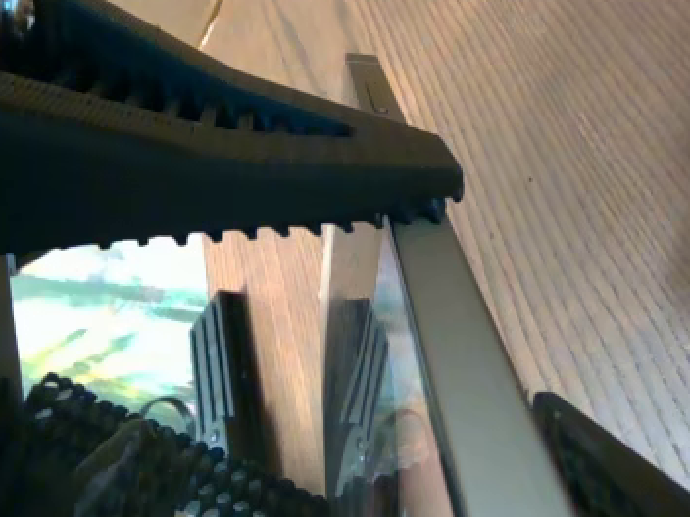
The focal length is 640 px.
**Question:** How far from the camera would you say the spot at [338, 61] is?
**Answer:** 428 mm

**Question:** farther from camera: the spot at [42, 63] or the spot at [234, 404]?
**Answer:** the spot at [234, 404]

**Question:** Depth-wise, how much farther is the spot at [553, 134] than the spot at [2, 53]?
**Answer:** 181 mm

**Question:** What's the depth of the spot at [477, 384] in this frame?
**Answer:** 68 mm

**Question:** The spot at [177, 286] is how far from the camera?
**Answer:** 1060 mm

